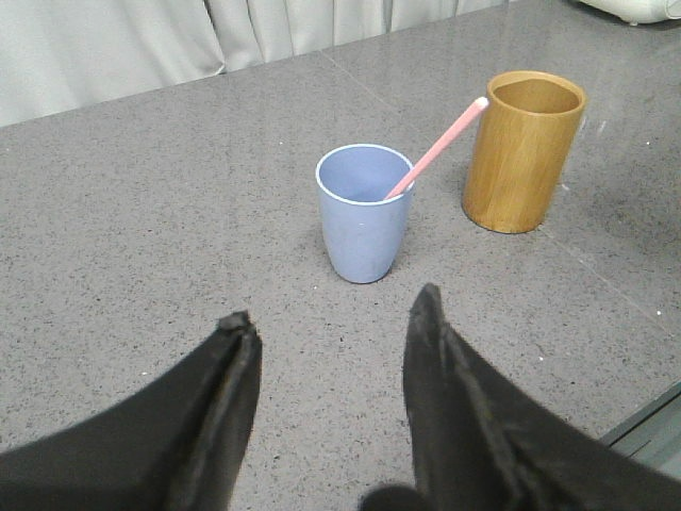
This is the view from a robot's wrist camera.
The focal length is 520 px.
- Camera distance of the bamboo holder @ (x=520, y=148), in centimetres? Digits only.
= 44.4
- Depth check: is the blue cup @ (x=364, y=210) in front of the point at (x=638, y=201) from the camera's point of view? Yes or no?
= Yes.
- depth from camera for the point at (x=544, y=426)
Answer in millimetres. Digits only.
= 76
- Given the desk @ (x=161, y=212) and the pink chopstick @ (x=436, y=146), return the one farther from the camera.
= desk
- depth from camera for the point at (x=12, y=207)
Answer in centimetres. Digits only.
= 54.2
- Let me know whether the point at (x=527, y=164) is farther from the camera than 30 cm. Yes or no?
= Yes.
